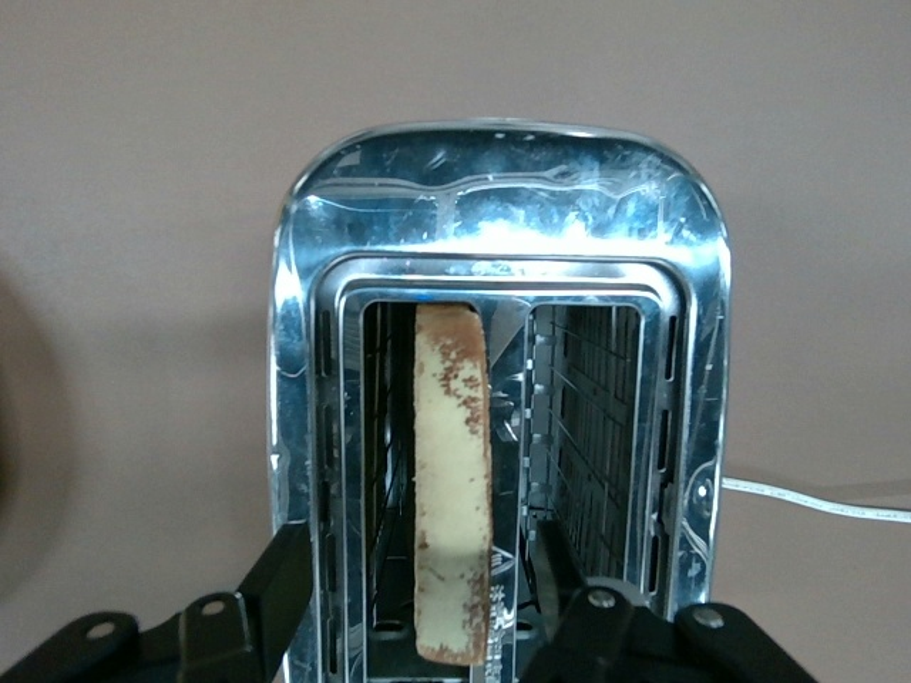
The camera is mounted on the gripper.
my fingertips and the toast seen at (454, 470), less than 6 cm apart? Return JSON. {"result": true}
